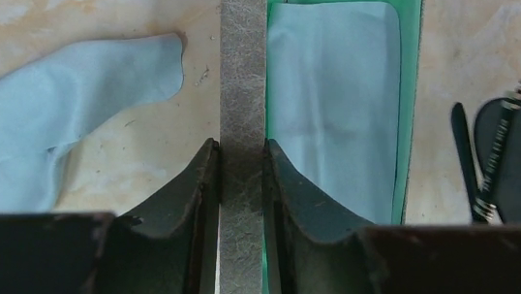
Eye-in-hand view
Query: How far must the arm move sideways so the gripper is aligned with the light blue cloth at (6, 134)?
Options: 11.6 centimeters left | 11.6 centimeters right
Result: 11.6 centimeters left
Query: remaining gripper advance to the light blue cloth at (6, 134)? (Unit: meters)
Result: 0.023 meters
